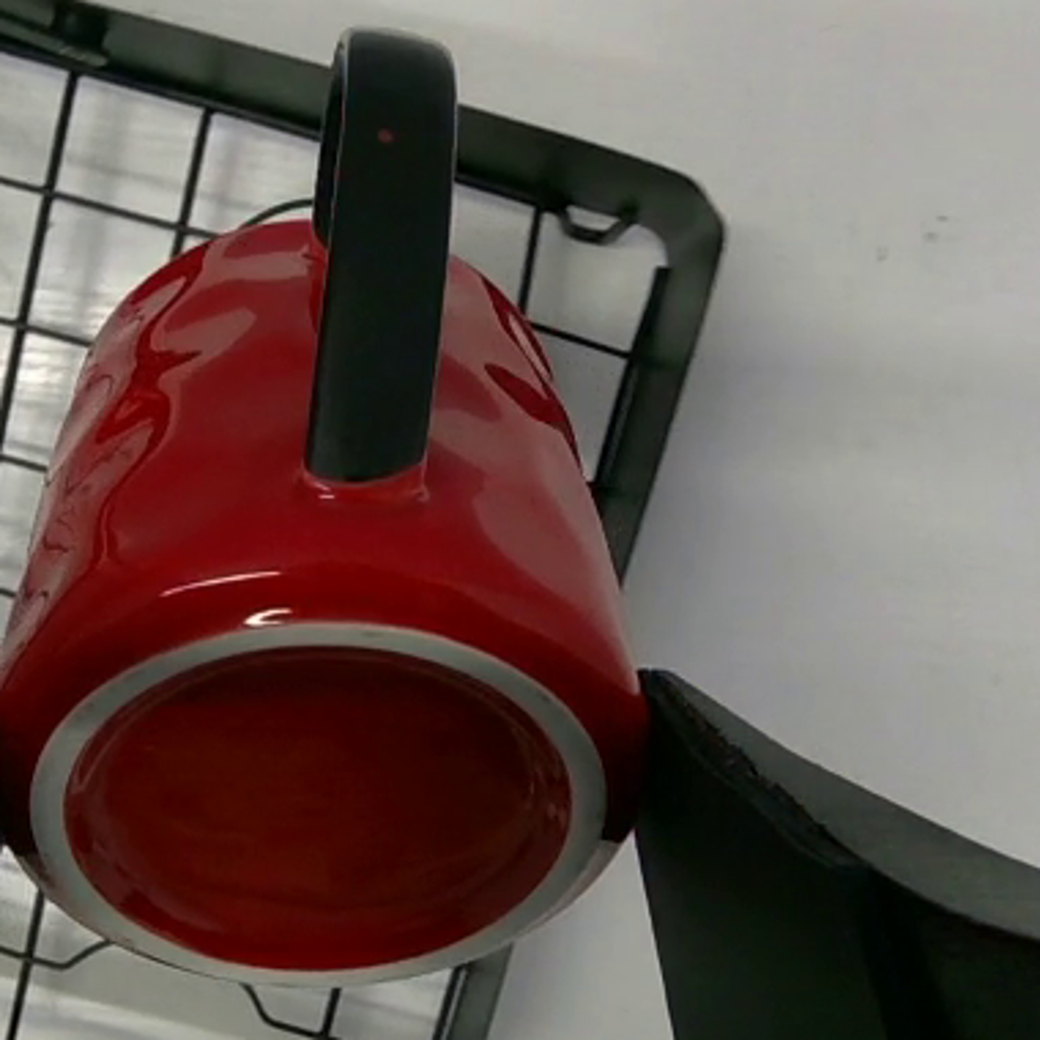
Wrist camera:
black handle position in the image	column 381, row 307
